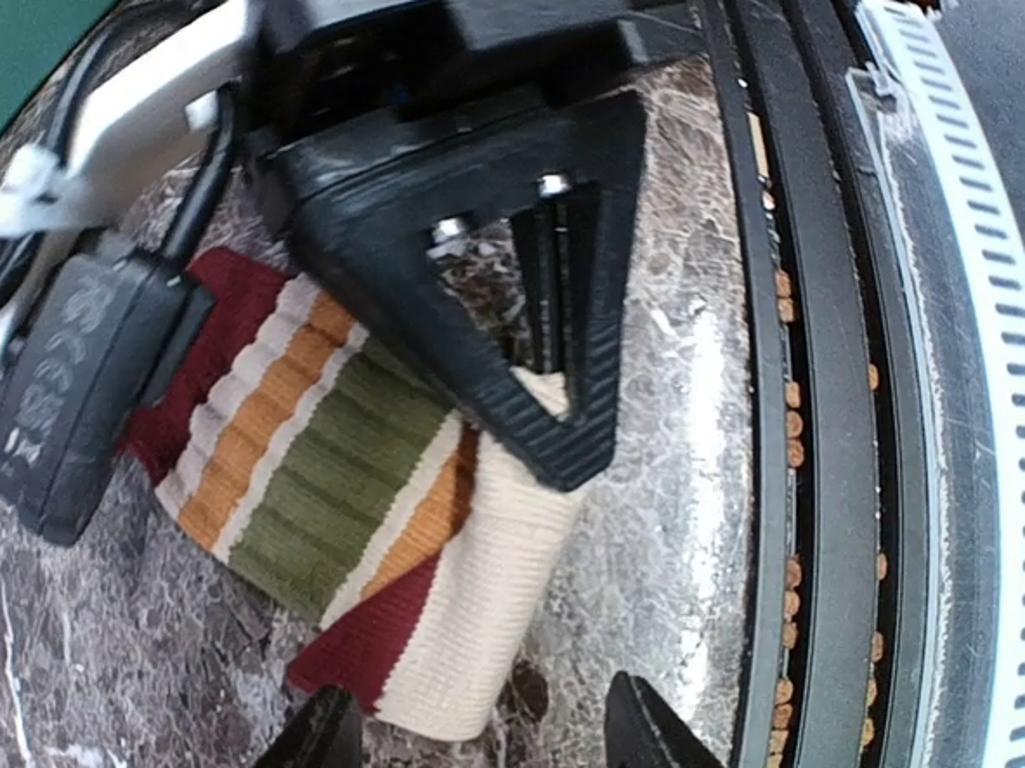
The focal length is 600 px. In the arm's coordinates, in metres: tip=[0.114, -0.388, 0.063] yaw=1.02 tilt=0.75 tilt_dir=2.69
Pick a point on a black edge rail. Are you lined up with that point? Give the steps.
Black edge rail: at (836, 514)
Going straight down, the gripper lands at: (494, 676)
Offset right in the picture ~ 0.096 m
Offset up in the picture ~ 0.033 m
Picture right, in the arm's axes = (cos(yaw), sin(yaw)) = (cos(1.02), sin(1.02)) = (0.523, 0.852)
Picture up, in the arm's axes = (-sin(yaw), cos(yaw)) = (-0.852, 0.523)
Move = offset right * picture right + offset up * picture up = 0.096 * (0.523, 0.852) + 0.033 * (-0.852, 0.523) = (0.022, 0.099) m
Goal = tip + move = (0.114, -0.388) + (0.022, 0.099) = (0.136, -0.289) m
Length of the move = sqrt(0.022**2 + 0.099**2) = 0.101 m
Lined up (within 0.02 m)? 0.101 >= 0.02, so no
